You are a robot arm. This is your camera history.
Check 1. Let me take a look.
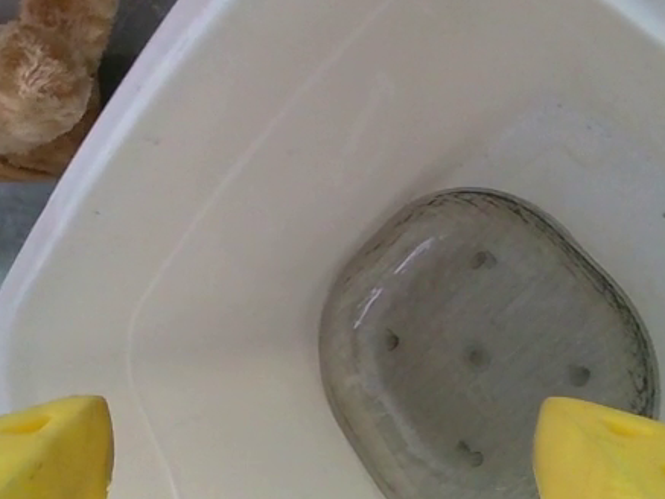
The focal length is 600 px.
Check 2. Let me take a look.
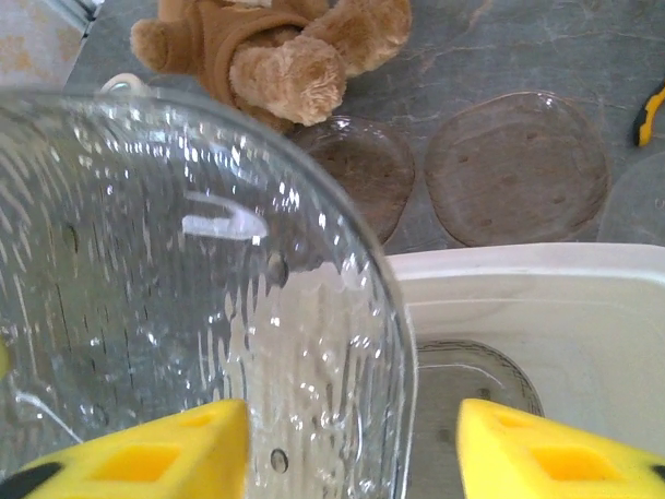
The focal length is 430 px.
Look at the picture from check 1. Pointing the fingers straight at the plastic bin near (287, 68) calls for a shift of 1.2cm left and 2.9cm up.
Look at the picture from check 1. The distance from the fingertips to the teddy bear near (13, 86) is 31.9cm.
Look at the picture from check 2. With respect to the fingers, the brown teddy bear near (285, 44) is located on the left.
